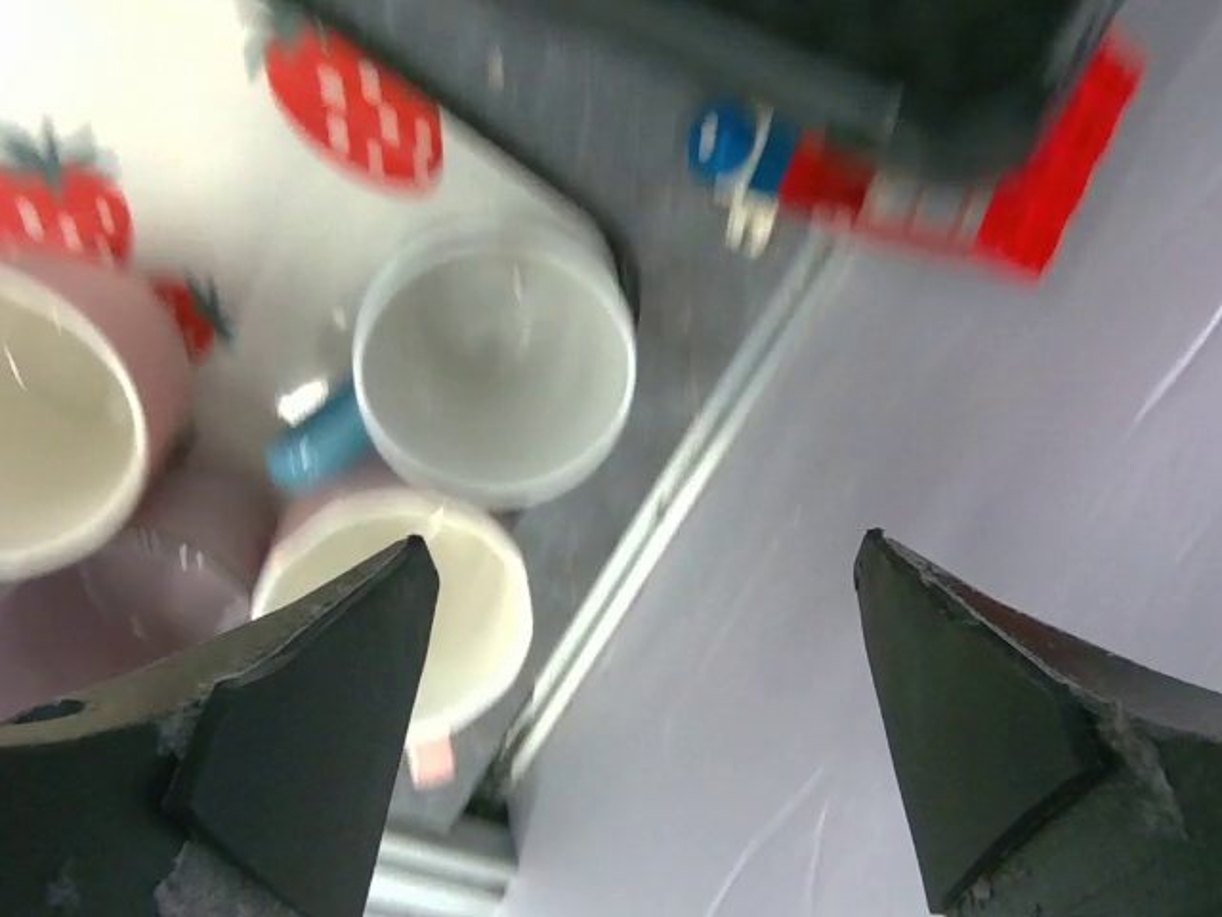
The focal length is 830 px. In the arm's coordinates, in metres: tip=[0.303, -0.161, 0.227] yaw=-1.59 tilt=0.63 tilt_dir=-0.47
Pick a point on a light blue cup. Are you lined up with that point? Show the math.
Light blue cup: at (499, 365)
Spot straight below the gripper: (520, 385)
Error right in the image ≈ -0.006 m
Error up in the image ≈ 0.005 m
Image right, in the arm's axes = (cos(yaw), sin(yaw)) = (cos(-1.59), sin(-1.59)) = (-0.019, -1.000)
Image up, in the arm's axes = (-sin(yaw), cos(yaw)) = (1.000, -0.019)
Move = error right * image right + error up * image up = -0.006 * (-0.019, -1.000) + 0.005 * (1.000, -0.019) = (0.005, 0.006) m
Target = tip + move = (0.303, -0.161) + (0.005, 0.006) = (0.308, -0.155) m
Length of the move = sqrt(0.005^2 + 0.006^2) = 0.008 m
Lined up (within 0.02 m)? 0.008 < 0.02, so yes
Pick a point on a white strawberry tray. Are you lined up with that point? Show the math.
White strawberry tray: at (212, 182)
Spot straight below the gripper: (520, 385)
Error right in the image ≈ -0.095 m
Error up in the image ≈ 0.064 m
Image right, in the arm's axes = (cos(yaw), sin(yaw)) = (cos(-1.59), sin(-1.59)) = (-0.019, -1.000)
Image up, in the arm's axes = (-sin(yaw), cos(yaw)) = (1.000, -0.019)
Move = error right * image right + error up * image up = -0.095 * (-0.019, -1.000) + 0.064 * (1.000, -0.019) = (0.066, 0.094) m
Target = tip + move = (0.303, -0.161) + (0.066, 0.094) = (0.369, -0.067) m
Length of the move = sqrt(0.066^2 + 0.094^2) = 0.115 m
Lined up (within 0.02 m)? 0.115 >= 0.02, so no
